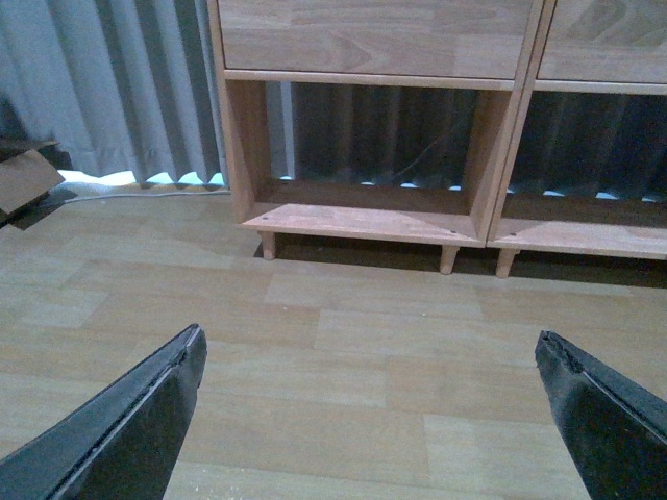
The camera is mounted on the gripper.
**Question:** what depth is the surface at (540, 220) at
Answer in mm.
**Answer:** About 1070 millimetres from the camera.

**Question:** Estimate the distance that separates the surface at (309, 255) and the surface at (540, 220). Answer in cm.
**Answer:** Estimated: 61.1 centimetres.

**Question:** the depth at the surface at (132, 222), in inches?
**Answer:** The surface at (132, 222) sits about 50.4 inches away.

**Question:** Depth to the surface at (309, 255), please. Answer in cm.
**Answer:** About 113.3 centimetres from the camera.

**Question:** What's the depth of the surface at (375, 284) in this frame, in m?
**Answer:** Roughly 1.033 metres from the viewpoint.

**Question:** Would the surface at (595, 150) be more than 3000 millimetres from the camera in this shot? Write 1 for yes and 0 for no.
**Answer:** 0

